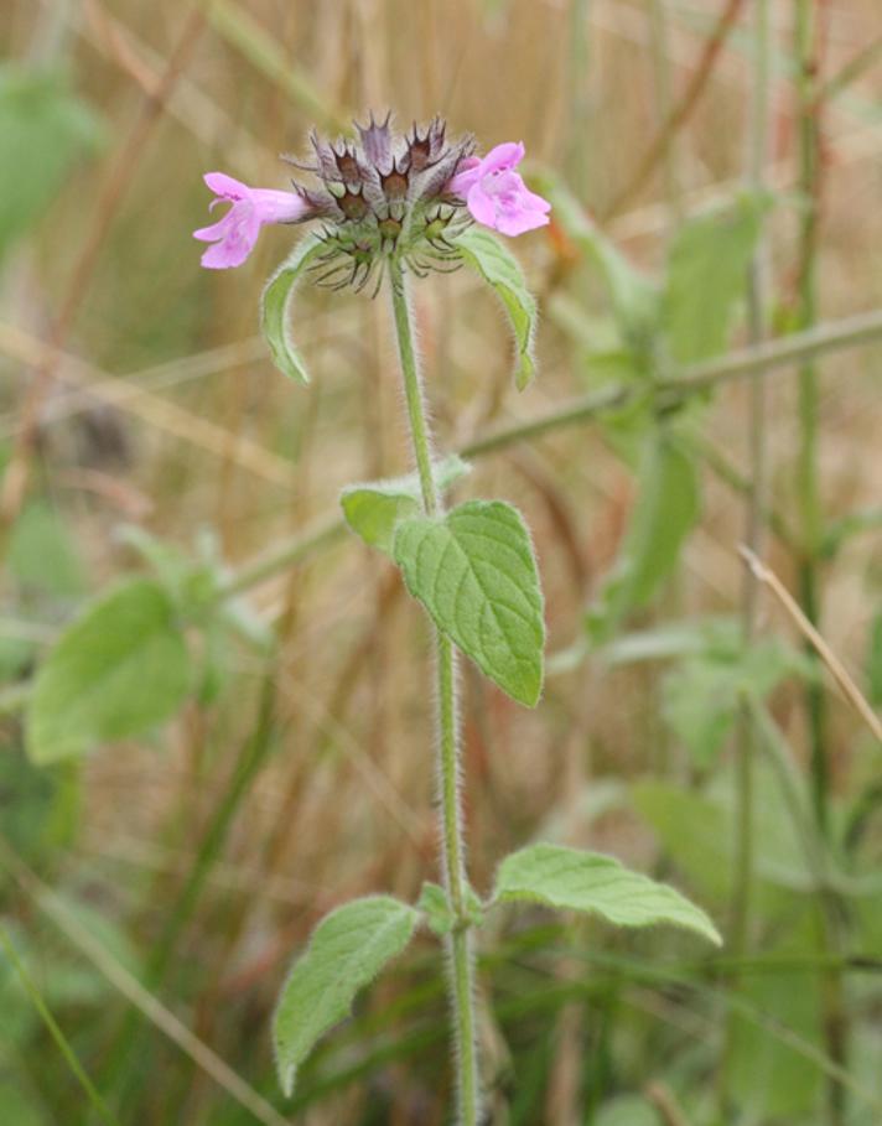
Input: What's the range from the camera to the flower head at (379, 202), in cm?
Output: 29.3 centimetres.
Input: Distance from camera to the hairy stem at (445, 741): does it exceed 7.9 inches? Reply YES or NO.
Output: YES.
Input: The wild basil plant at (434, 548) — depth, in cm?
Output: 29.4 centimetres.
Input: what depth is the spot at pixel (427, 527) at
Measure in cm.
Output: 29.7 centimetres.
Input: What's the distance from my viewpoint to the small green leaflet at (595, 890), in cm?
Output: 30.7 centimetres.
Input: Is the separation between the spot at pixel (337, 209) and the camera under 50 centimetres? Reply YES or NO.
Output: YES.
